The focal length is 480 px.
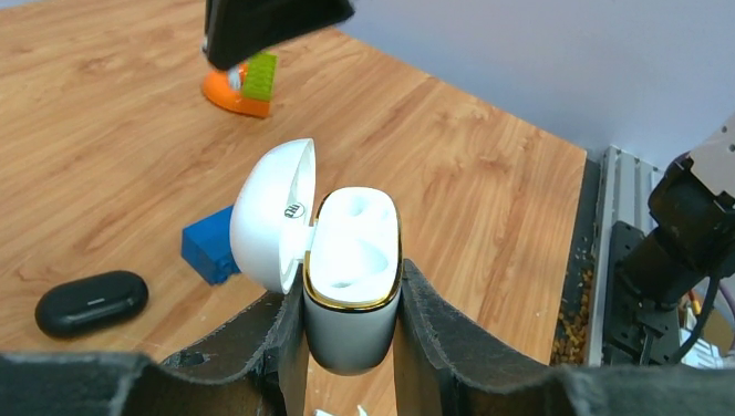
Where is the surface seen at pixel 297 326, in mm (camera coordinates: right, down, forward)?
(-13, 23, 90)

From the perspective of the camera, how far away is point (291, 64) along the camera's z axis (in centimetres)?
65.0

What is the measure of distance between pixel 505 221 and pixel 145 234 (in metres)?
0.363

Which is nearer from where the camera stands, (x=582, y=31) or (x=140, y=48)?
(x=140, y=48)

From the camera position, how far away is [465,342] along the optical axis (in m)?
0.082

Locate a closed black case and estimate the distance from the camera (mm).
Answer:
(92, 303), 303 mm

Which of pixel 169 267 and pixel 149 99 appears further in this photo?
pixel 149 99

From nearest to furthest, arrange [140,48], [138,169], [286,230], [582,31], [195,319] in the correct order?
[286,230] < [195,319] < [138,169] < [140,48] < [582,31]

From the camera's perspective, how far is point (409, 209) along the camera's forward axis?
19.63 inches

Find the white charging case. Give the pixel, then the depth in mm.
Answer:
[352, 273], 107 mm

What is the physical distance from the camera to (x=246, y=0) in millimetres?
216

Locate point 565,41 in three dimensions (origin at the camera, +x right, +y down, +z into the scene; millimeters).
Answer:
(287, -242, 698)

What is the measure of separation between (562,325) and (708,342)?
15.6 cm

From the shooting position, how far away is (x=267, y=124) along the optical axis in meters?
0.535

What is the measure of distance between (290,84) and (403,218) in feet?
0.816

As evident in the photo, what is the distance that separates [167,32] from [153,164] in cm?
26.7

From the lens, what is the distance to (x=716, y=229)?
401 millimetres

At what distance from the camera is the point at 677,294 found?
0.472 m

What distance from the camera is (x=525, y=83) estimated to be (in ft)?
2.468
